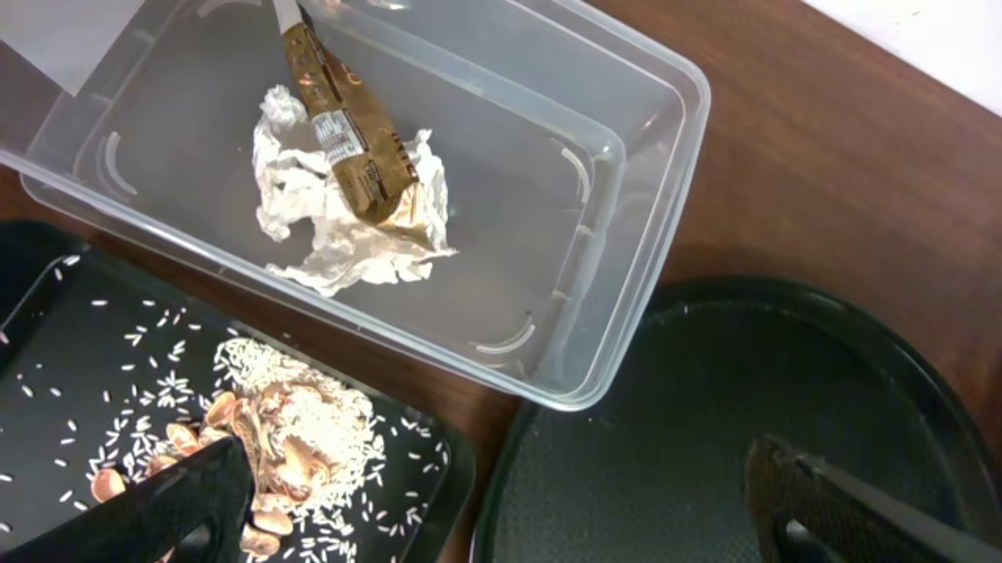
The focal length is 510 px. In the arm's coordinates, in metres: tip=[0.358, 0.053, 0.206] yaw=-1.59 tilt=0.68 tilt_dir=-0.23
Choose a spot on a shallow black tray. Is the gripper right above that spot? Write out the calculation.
Shallow black tray: at (760, 358)
Where the gripper would land: (438, 412)
Error right in the picture: about 0.216 m
Error up in the picture: about 0.036 m
Picture right, in the arm's axes = (cos(yaw), sin(yaw)) = (cos(-1.59), sin(-1.59)) = (-0.019, -1.000)
Picture up, in the arm's axes = (-sin(yaw), cos(yaw)) = (1.000, -0.019)
Move = error right * picture right + error up * picture up = 0.216 * (-0.019, -1.000) + 0.036 * (1.000, -0.019) = (0.032, -0.217) m
Goal = tip + move = (0.358, 0.053) + (0.032, -0.217) = (0.390, -0.164) m
Distance to move = sqrt(0.032^2 + (-0.217)^2) = 0.219 m
Lined up (within 0.02 m)? 0.219 >= 0.02, so no
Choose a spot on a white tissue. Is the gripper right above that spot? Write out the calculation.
White tissue: at (356, 252)
Where the gripper would land: (438, 412)
Error right in the picture: about -0.049 m
Error up in the picture: about 0.082 m
Picture right, in the arm's axes = (cos(yaw), sin(yaw)) = (cos(-1.59), sin(-1.59)) = (-0.019, -1.000)
Picture up, in the arm's axes = (-sin(yaw), cos(yaw)) = (1.000, -0.019)
Move = error right * picture right + error up * picture up = -0.049 * (-0.019, -1.000) + 0.082 * (1.000, -0.019) = (0.083, 0.047) m
Goal = tip + move = (0.358, 0.053) + (0.083, 0.047) = (0.441, 0.100) m
Distance to move = sqrt(0.083^2 + 0.047^2) = 0.095 m
Lined up (within 0.02 m)? 0.095 >= 0.02, so no
